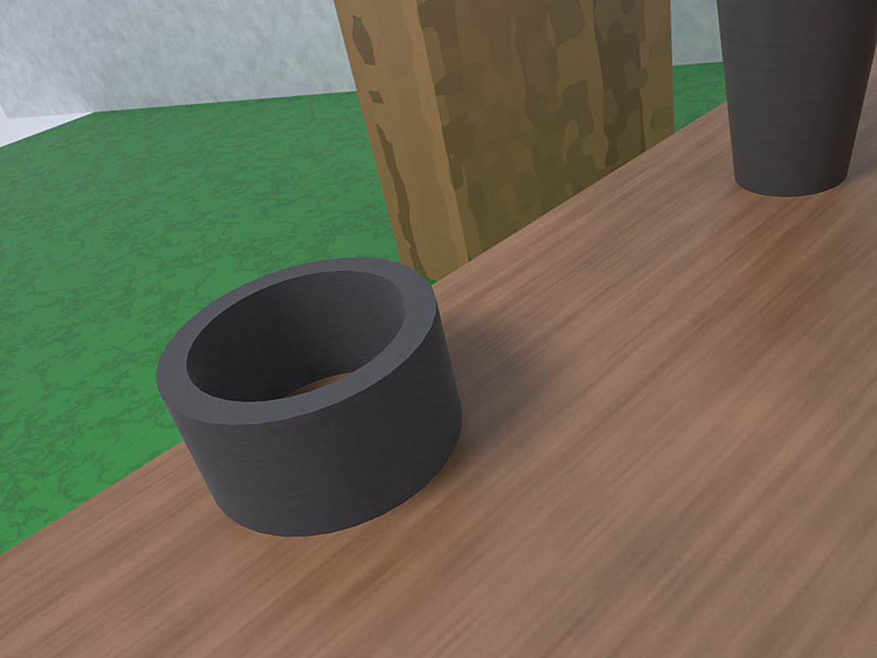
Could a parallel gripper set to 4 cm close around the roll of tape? No
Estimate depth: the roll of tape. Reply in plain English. The roll of tape sits about 21.9 cm away.
